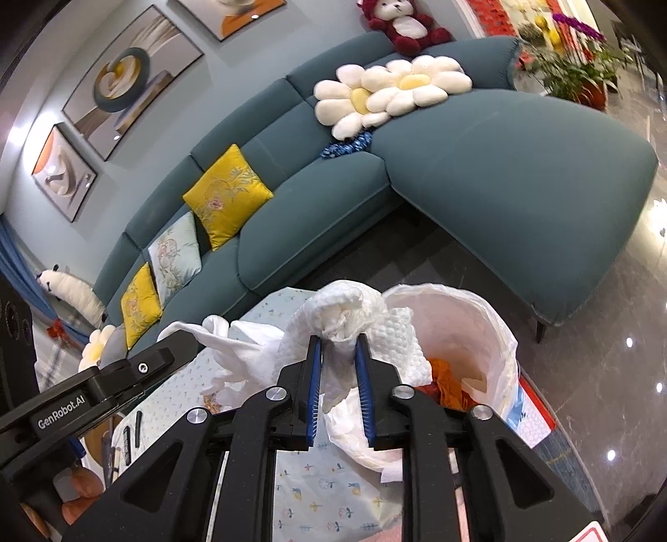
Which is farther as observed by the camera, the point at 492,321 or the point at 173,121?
the point at 173,121

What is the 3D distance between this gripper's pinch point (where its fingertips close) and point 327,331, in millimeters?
23

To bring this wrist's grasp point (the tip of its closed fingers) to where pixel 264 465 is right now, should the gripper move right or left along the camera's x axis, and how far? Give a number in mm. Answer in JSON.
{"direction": "left", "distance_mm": 18}

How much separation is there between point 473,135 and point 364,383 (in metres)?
0.77

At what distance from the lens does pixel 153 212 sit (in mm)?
1301

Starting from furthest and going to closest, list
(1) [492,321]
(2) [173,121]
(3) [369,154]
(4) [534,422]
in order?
(2) [173,121], (3) [369,154], (4) [534,422], (1) [492,321]

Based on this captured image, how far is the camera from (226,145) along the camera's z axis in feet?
4.03

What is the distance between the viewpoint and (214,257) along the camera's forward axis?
1.17m

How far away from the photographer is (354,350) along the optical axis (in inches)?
4.44

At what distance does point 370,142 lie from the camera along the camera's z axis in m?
0.99

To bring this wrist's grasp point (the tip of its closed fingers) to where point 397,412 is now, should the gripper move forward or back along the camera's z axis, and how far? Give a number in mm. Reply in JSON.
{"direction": "back", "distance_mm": 60}

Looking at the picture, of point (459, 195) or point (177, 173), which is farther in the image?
point (177, 173)

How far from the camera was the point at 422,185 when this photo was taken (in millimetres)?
665

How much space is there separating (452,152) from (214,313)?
1044 millimetres

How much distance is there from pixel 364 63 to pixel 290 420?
1681mm

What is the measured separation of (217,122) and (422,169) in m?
1.29

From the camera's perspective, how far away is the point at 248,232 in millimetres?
1104

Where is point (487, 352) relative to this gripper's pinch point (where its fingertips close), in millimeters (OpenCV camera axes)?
(220, 68, 189)

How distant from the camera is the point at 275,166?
1.25 meters

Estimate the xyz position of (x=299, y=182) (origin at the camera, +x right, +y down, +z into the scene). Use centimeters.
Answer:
(-15.3, -42.2, 106.0)

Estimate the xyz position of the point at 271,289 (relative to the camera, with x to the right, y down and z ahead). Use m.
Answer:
(-0.252, 0.035, 0.998)

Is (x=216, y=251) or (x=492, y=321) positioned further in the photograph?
(x=216, y=251)

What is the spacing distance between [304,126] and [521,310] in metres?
1.31

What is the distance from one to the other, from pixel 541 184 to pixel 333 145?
1.03 meters

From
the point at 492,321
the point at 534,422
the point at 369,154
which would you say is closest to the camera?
the point at 492,321

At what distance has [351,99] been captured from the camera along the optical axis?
44.06 inches

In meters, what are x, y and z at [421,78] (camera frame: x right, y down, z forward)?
(0.408, -0.958, 0.902)
